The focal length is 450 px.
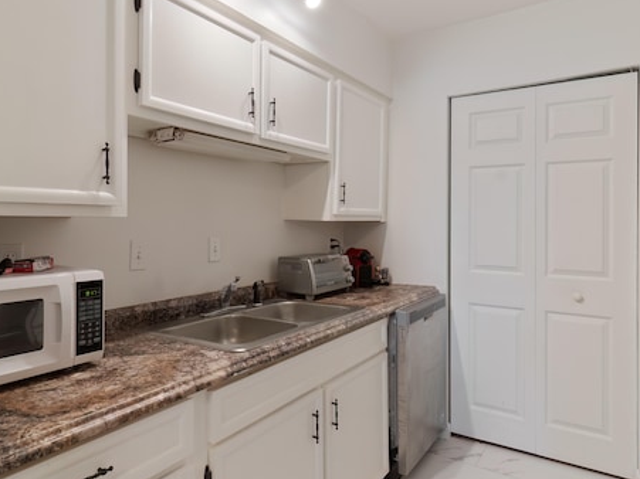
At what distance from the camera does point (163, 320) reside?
1839mm

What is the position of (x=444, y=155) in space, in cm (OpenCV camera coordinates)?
(77, -52, 279)

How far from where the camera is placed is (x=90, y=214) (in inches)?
50.9

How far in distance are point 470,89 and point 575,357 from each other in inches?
64.3

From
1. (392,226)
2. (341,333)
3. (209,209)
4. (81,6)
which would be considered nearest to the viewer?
(81,6)

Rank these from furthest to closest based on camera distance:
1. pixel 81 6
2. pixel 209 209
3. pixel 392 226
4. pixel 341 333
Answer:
pixel 392 226, pixel 209 209, pixel 341 333, pixel 81 6

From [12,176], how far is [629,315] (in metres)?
2.67

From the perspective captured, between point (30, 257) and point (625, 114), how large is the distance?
2686 mm

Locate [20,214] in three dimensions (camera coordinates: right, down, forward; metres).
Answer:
(-0.75, -0.06, 1.13)

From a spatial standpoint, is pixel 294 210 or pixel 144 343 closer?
pixel 144 343

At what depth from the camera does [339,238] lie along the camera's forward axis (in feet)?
10.2

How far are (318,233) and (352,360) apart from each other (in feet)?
3.73

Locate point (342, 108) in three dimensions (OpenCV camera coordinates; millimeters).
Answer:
(124, -713, 2477)

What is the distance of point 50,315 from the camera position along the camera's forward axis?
1140 millimetres

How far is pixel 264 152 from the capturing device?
2.08 m

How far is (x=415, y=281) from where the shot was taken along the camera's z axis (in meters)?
2.89

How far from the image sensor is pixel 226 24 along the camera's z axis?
5.57ft

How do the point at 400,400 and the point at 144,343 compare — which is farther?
the point at 400,400

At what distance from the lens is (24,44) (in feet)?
3.68

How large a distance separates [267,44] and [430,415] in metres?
2.07

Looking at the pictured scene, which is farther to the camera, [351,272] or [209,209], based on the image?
[351,272]

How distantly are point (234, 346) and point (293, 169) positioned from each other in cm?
135

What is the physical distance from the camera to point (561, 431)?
2.46 m
